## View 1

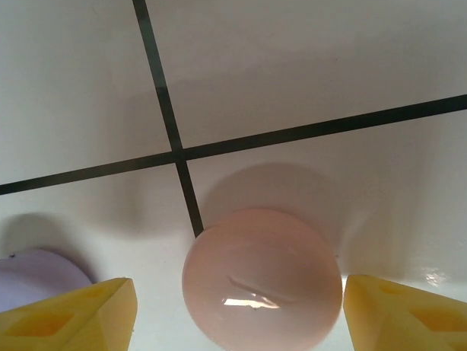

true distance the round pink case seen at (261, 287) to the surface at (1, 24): 118mm
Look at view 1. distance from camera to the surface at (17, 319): 66mm
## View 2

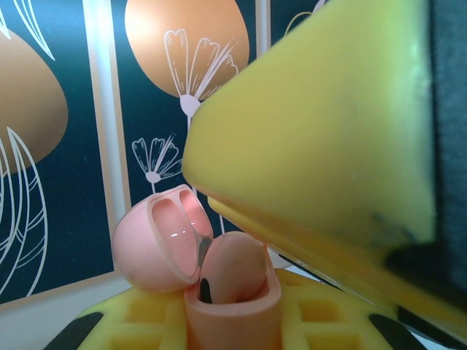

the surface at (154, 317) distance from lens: 67mm
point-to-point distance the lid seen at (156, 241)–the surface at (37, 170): 482mm
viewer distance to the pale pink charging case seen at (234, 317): 57mm
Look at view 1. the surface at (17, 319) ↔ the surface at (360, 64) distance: 106mm
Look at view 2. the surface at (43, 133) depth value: 444mm
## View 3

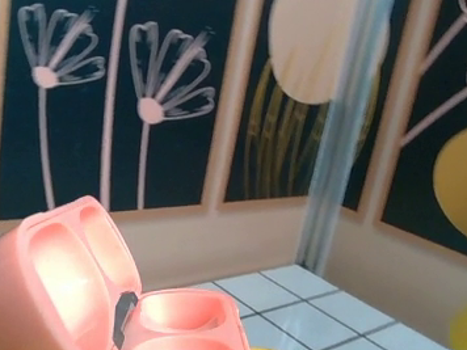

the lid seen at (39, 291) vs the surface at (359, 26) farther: the surface at (359, 26)
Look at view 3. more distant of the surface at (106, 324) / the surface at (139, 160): the surface at (139, 160)
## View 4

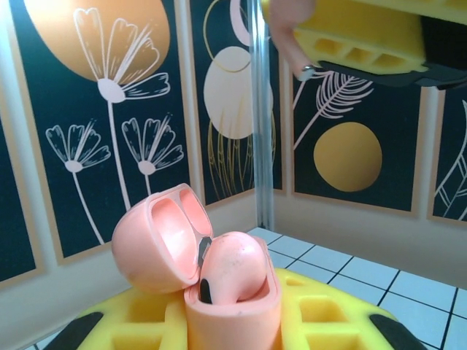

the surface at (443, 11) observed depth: 75mm
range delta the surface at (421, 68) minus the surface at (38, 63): -361mm
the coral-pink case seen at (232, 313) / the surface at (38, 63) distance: 560mm
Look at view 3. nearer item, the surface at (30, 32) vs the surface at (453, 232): the surface at (30, 32)
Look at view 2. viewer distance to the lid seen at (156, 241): 60mm
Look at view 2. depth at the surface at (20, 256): 447mm
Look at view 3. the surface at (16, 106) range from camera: 534mm
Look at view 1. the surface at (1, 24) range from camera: 99mm
